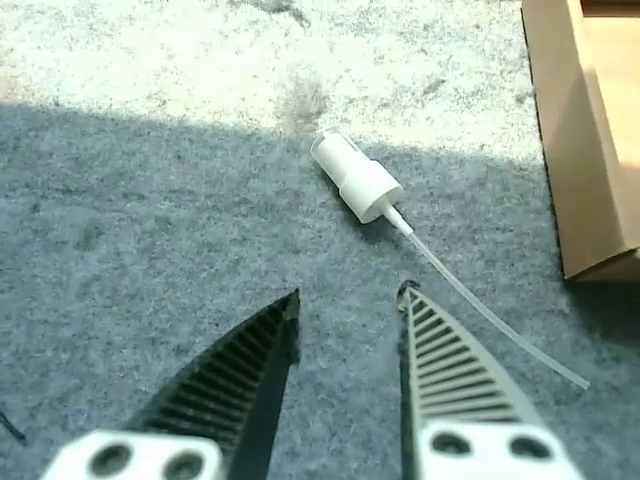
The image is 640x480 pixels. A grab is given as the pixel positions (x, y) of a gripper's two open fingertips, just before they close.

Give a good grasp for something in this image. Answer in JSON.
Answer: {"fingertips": [[334, 234], [409, 174]]}

